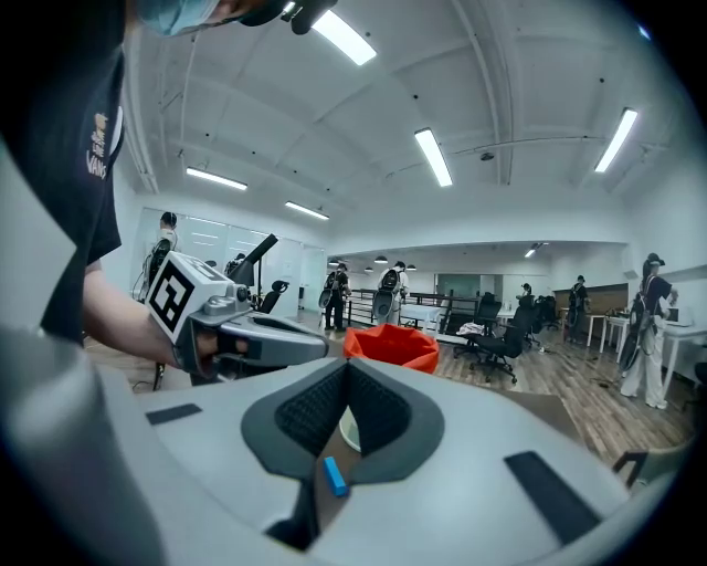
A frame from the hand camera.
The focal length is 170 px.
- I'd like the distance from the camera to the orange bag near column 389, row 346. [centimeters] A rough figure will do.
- approximately 39 cm
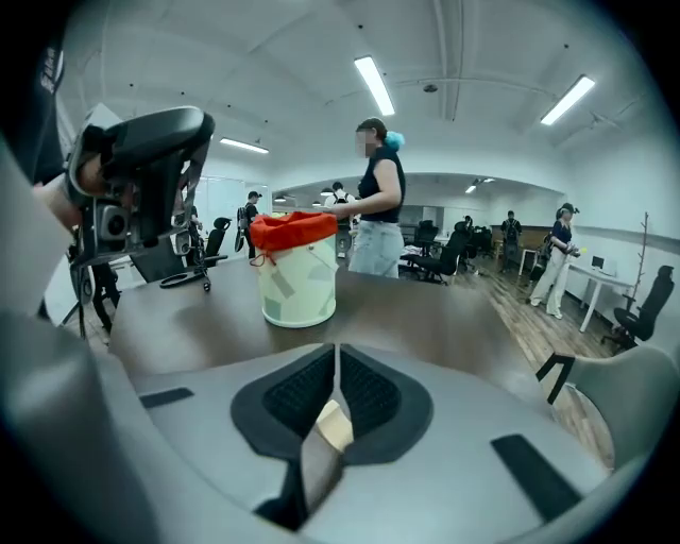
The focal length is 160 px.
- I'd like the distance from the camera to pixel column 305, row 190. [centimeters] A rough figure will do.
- approximately 531 cm
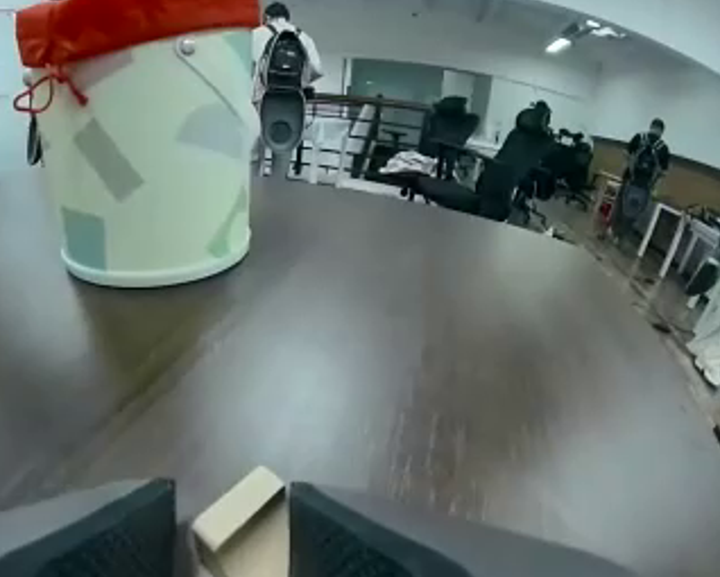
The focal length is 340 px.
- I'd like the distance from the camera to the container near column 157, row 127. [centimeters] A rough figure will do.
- approximately 17 cm
